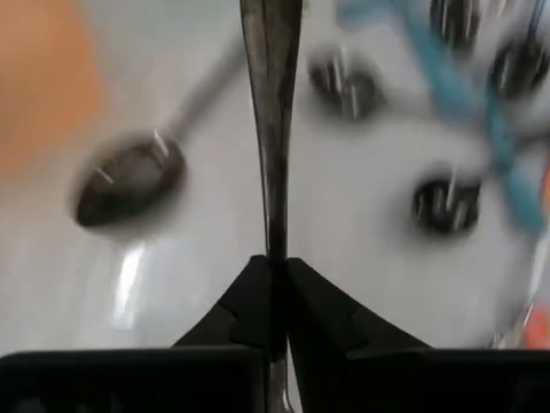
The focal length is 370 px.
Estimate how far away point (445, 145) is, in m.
0.223
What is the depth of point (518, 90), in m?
0.226
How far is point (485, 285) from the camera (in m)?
0.202
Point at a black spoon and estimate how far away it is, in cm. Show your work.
Position in the image: (520, 67)
Edges: (512, 40), (549, 68)
Span in pixels = √((549 − 512)² + (68 − 40)²) = 46 px
Physical span ≈ 2.8 cm
Distance = focal length × physical span ÷ span in pixels = 370 × 2.8 ÷ 46 = 22.5 cm
